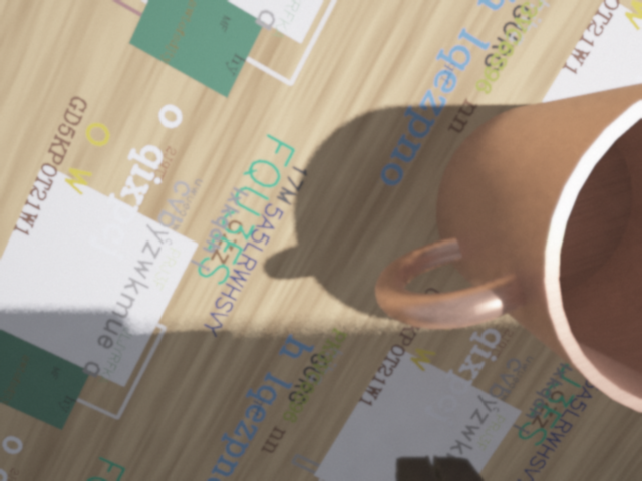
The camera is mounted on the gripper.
Camera-to-mug at 521,232 range? In mm, please. A rough figure will do.
124 mm
Say the depth of the spot at 344,339. In mm, please. A rough figure will do.
215 mm
Please compute the straight-line distance between the mug at 521,232 and the spot at 101,382. In mm, please. A rough figure will do.
190 mm
